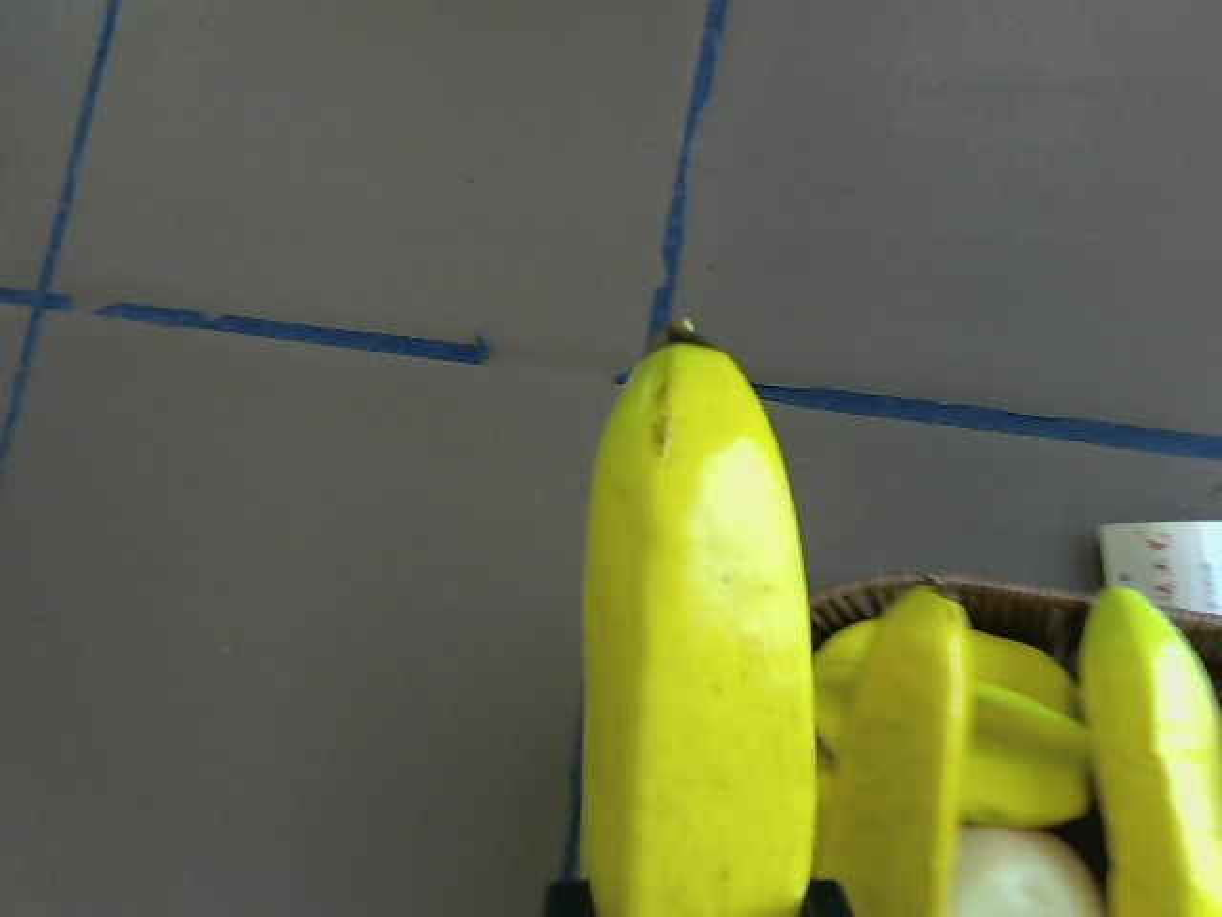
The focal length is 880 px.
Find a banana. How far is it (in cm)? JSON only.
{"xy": [697, 810], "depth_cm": 11.9}
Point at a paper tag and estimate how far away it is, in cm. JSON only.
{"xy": [1169, 562], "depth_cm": 35.1}
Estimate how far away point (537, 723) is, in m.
0.423
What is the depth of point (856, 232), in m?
0.415
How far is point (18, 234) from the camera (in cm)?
56.4
